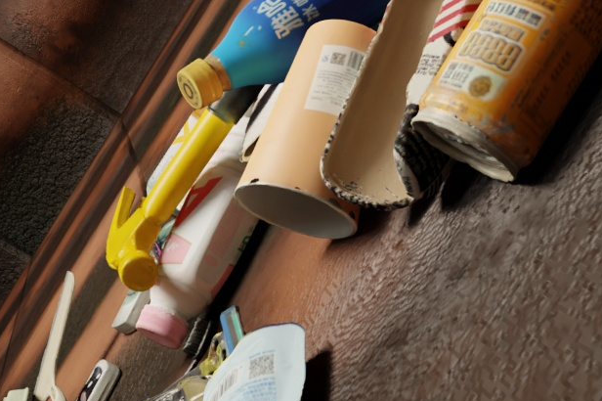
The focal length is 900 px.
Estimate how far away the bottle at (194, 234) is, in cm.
73.8
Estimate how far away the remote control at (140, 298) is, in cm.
98.1
